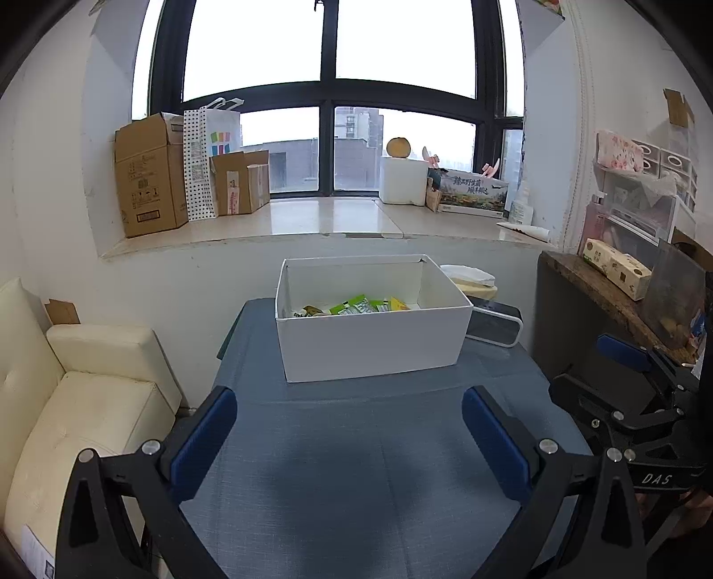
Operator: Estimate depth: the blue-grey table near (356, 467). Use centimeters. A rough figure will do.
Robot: 29 cm.
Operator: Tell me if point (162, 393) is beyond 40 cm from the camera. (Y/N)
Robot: Y.
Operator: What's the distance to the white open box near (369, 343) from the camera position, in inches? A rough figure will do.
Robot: 15 in.
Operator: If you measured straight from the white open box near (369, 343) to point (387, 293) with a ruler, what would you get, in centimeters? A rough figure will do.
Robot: 22 cm.
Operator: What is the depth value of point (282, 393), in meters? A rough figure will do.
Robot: 0.39 m.
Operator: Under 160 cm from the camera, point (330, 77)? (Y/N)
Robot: Y.
